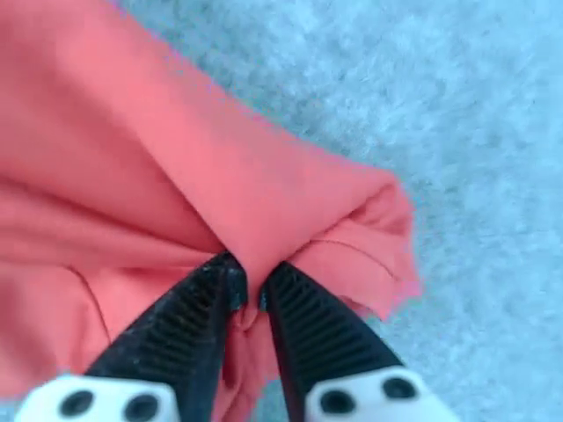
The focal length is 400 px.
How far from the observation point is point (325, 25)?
0.178 metres

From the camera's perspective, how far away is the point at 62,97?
0.132 meters

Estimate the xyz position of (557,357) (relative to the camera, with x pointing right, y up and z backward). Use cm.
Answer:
(19.6, -10.6, -27.7)

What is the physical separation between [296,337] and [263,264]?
0.145ft

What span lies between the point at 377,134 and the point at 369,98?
0.058ft

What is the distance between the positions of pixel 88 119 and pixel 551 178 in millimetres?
246

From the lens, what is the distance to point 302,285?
0.117 meters

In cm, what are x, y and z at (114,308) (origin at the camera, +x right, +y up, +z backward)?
(-6.0, -3.8, -14.8)

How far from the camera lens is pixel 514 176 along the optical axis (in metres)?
0.227

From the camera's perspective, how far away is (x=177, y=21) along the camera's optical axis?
16.4 cm

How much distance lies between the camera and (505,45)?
0.662ft

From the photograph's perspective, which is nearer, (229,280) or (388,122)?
(229,280)

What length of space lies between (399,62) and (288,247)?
0.357 feet

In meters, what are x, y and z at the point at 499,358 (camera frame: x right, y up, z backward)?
(0.145, -0.099, -0.260)

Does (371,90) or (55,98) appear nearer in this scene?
(55,98)

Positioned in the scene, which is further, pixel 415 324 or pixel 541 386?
pixel 541 386

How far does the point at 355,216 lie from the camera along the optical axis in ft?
0.558

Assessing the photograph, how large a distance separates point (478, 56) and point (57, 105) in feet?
0.624

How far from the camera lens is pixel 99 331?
0.487 ft

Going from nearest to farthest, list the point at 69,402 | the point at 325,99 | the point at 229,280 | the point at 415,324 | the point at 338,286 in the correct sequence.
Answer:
1. the point at 69,402
2. the point at 229,280
3. the point at 338,286
4. the point at 325,99
5. the point at 415,324

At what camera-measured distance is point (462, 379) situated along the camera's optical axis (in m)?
0.255

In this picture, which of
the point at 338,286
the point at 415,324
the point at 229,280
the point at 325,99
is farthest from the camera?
the point at 415,324

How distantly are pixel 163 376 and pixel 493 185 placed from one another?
0.208m
